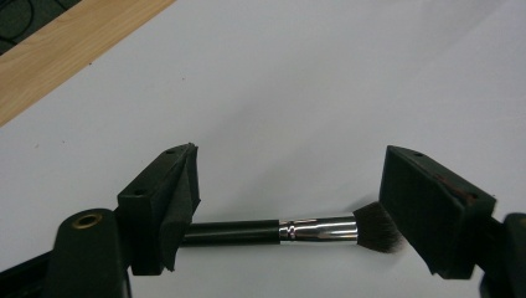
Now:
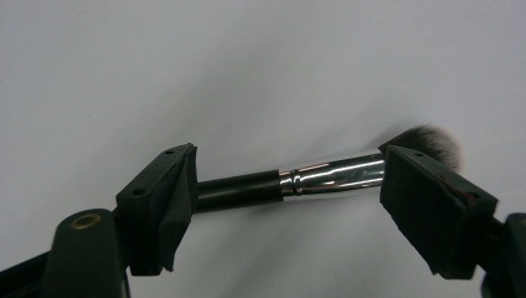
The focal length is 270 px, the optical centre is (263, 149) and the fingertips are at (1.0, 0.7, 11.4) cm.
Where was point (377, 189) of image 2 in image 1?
[351, 243]
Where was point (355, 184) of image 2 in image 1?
[334, 236]
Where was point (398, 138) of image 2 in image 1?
[367, 207]
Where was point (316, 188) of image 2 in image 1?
[305, 237]
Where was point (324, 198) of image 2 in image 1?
[311, 245]
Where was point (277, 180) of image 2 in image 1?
[277, 227]
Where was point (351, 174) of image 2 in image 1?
[332, 229]
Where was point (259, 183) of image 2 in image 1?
[262, 228]
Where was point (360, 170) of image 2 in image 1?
[338, 227]
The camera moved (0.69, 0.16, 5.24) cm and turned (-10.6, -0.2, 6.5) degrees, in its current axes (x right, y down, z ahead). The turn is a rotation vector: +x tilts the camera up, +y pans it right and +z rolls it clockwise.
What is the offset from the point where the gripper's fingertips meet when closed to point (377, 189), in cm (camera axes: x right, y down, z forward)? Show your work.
Same point in image 1: (351, 243)
Lens distortion: small
Without the rotation = (351, 243) rotated by (10.6, 0.2, -6.5) degrees = (355, 180)
Shift in x = 355 - 377 = -22 px
Pixels from centre = 355 - 263 = 92 px
Depth = (focal length · move right - pixels from centre · move ahead) / shift = (270 · 0.69 - 92 · 5.24) / (-22) = (186.3 - 482.08) / (-22) = -295.78 / (-22) = 13.4 cm
Right of the camera = (x - centre x) · depth / focal length = (377 - 263) · 13.4 / 270 = 5.7 cm
Down from the camera = (y - centre y) · depth / focal length = (189 - 149) · 13.4 / 270 = 2.0 cm
From the fingertips = (right, down, depth) - fingertips = (5.7, 2.0, 13.4) - (1.0, 0.7, 11.4) = (4.7, 1.3, 2.0) cm
Is that point where the fingertips would close? no
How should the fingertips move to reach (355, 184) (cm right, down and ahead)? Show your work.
Same point in image 1: (334, 236)
Lens distortion: small
Without the rotation = (334, 236) rotated by (10.6, 0.2, -6.5) degrees = (339, 175)
Shift in x = 339 - 355 = -16 px
Pixels from centre = 339 - 263 = 76 px
Depth = (focal length · move right - pixels from centre · move ahead) / shift = (270 · 0.69 - 76 · 5.24) / (-16) = (186.3 - 398.24) / (-16) = -211.94 / (-16) = 13.2 cm
Right of the camera = (x - centre x) · depth / focal length = (355 - 263) · 13.2 / 270 = 4.5 cm
Down from the camera = (y - centre y) · depth / focal length = (184 - 149) · 13.2 / 270 = 1.7 cm
From the fingertips = (right, down, depth) - fingertips = (4.5, 1.7, 13.2) - (1.0, 0.7, 11.4) = (3.5, 1.0, 1.8) cm
Is that point where the fingertips would close? maybe
